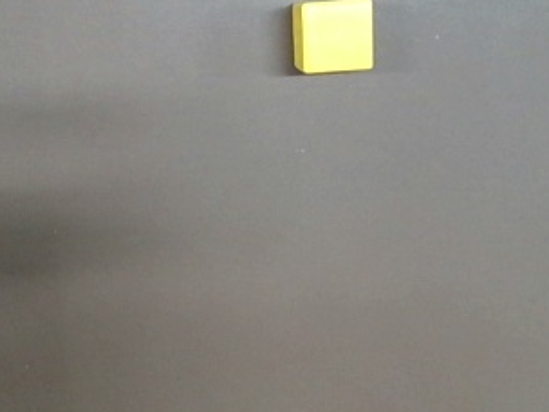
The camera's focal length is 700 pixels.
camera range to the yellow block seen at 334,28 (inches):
19.2
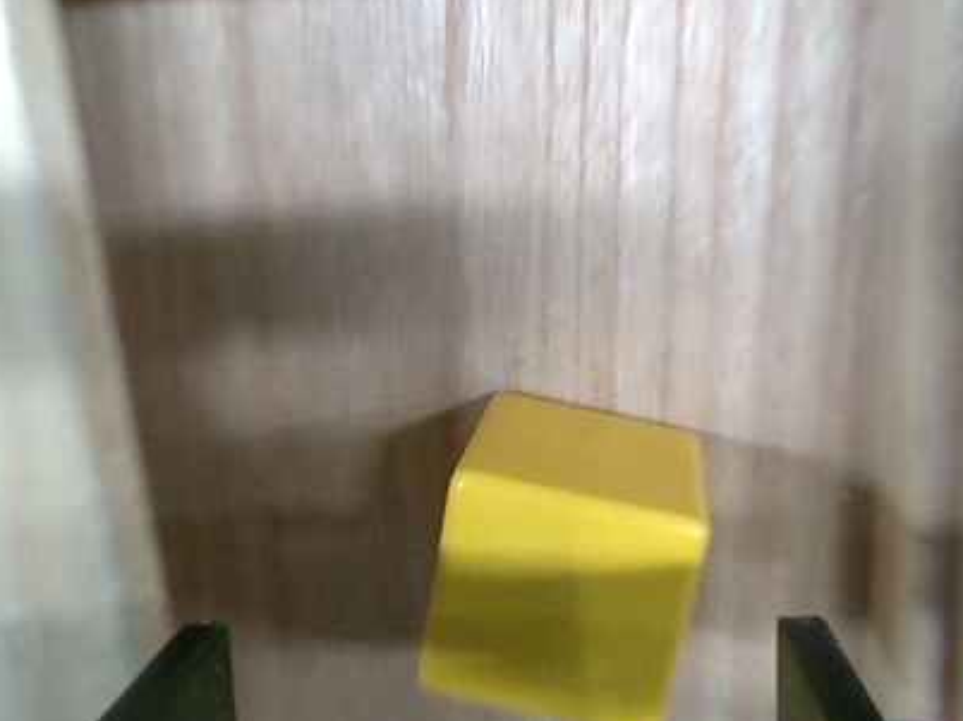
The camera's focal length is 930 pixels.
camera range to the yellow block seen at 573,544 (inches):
6.2
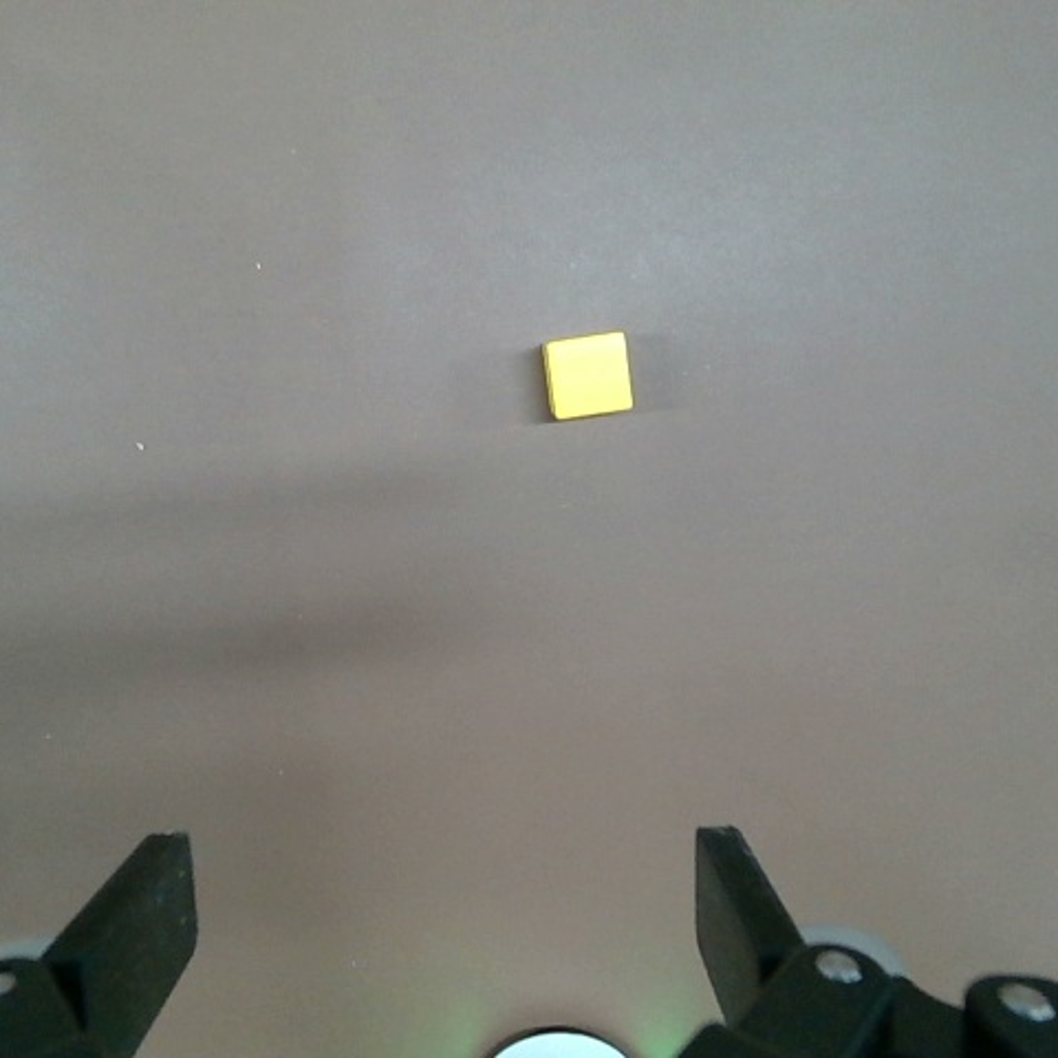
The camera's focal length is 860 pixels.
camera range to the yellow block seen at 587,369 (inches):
21.2
